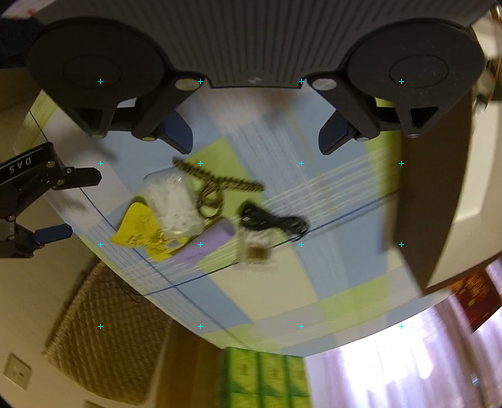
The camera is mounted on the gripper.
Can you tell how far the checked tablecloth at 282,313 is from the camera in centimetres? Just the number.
44.7
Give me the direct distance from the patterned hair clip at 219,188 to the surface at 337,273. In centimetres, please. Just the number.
25.2
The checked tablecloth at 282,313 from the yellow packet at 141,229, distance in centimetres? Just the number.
32.4
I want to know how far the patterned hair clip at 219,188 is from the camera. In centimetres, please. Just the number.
28.1
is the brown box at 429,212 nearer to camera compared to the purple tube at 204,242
Yes.
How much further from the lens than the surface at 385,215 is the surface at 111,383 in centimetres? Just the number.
19.6
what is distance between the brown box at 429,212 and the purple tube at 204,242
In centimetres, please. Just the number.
28.7
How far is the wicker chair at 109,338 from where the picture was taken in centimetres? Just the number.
61.0
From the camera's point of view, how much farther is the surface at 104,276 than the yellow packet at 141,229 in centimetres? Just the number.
42.0
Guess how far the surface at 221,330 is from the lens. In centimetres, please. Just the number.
48.6
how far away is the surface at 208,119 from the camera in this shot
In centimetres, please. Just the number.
23.8
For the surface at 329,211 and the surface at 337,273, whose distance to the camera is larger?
surface at 337,273
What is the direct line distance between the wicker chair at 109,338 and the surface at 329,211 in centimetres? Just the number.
82.2
